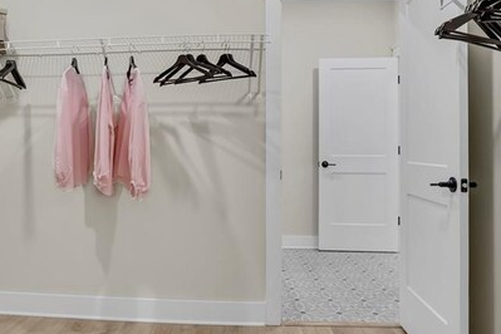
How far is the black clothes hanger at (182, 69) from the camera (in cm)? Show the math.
Edge pixels: (154, 78), (211, 72)
Actual size ≈ 32.7 cm
Size in the image = √((211 - 154)² + (78 - 72)²) = 57 px
Focal length ≈ 400 px
Depth = focal length · actual size / size in the image = 400 · 32.7 / 57 = 229.5 cm
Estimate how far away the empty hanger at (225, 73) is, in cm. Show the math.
Edge pixels: (199, 81), (256, 75)
Actual size ≈ 33.6 cm
Size in the image = √((256 - 199)² + (81 - 75)²) = 57 px
Depth = focal length · actual size / size in the image = 400 · 33.6 / 57 = 235.8 cm
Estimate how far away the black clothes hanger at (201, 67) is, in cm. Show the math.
Edge pixels: (175, 79), (231, 78)
Actual size ≈ 31.9 cm
Size in the image = √((231 - 175)² + (79 - 78)²) = 56 px
Depth = focal length · actual size / size in the image = 400 · 31.9 / 56 = 227.9 cm
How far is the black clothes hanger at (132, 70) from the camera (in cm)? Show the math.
Edge pixels: (133, 56), (128, 81)
Actual size ≈ 15.5 cm
Size in the image = √((133 - 128)² + (81 - 56)²) = 25 px
Depth = focal length · actual size / size in the image = 400 · 15.5 / 25 = 248.0 cm
